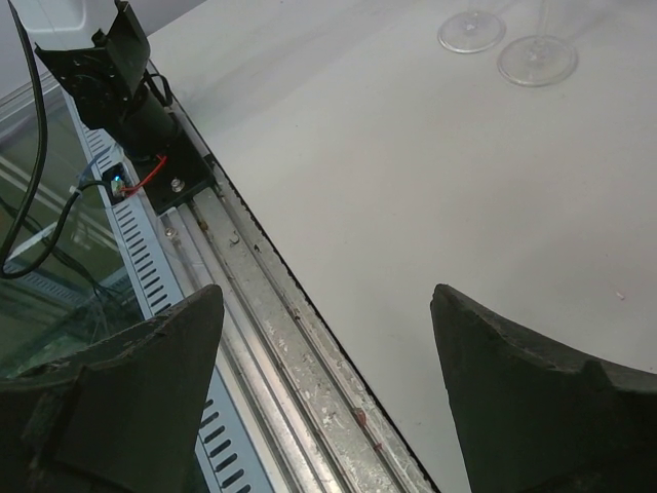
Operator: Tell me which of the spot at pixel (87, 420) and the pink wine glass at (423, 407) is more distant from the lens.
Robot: not in view
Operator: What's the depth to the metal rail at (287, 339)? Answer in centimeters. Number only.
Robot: 31.7
